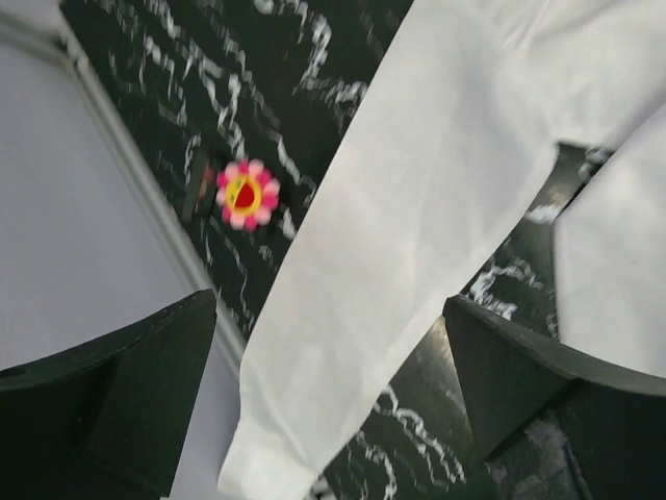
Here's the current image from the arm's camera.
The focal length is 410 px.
Along the approach direction, how far is the clothing at x=416, y=208 past the fingertips, in cm? 19.4 cm.
Tell me how much farther the gripper must advance to line up with the brooch at x=247, y=194. (Unit: cm) 22.1 cm.
sideways move needed to align with the clothing at x=416, y=208, in cm? Right 7.7 cm.
Looking at the image, how far left or right of the fingertips is the brooch at x=247, y=194, in cm? Left 8.6 cm.
